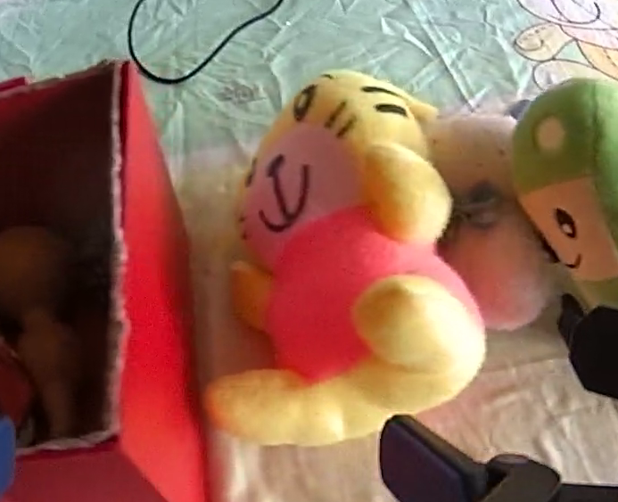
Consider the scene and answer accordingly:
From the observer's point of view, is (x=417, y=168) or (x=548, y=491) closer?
(x=548, y=491)

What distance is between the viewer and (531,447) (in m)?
0.293

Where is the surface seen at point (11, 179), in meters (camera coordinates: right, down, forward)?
(-0.157, -0.039, 0.326)

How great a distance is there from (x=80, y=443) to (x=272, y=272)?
0.151m

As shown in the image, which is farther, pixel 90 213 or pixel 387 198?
pixel 90 213

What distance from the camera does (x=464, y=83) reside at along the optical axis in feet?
1.491

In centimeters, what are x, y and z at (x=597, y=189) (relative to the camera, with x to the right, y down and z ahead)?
(11.6, -2.4, 24.8)

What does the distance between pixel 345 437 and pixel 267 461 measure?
1.72 inches

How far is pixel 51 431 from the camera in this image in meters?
0.292

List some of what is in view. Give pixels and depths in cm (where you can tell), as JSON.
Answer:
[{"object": "red box", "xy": [45, 293], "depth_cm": 32.6}, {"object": "green plush", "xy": [607, 195], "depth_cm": 24.6}, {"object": "pink shirt", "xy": [358, 284]}, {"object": "bed", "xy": [366, 26], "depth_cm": 50.6}]

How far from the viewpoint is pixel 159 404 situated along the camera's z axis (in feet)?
0.750

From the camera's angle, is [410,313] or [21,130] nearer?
[410,313]

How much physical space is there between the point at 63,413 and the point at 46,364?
0.086 feet

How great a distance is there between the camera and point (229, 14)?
1.770ft

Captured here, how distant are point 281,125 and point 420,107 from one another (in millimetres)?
69

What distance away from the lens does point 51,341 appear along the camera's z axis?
30.8 cm

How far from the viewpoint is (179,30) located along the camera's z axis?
20.93 inches

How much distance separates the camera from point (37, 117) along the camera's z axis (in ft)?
0.991
